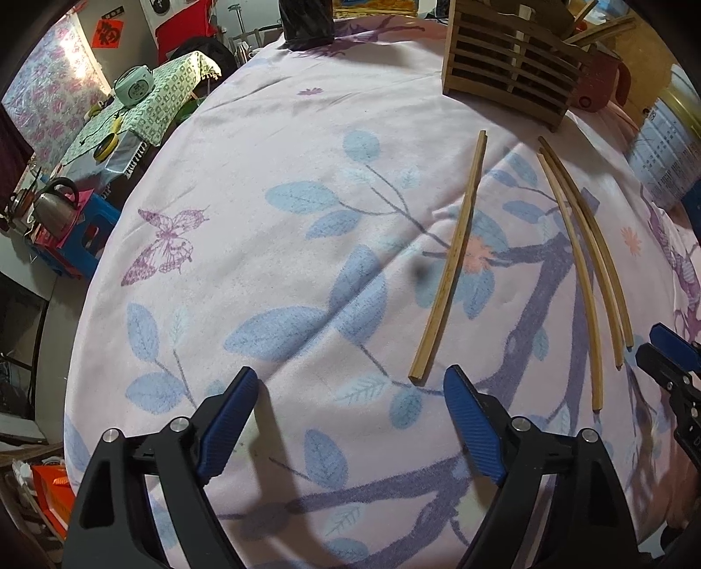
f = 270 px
the surface at (255,155) z-depth - 0.173 m
the surface at (258,299) depth from viewpoint - 0.134 m
distant one of the surface at (286,169), the surface at (466,254) - the surface at (286,169)
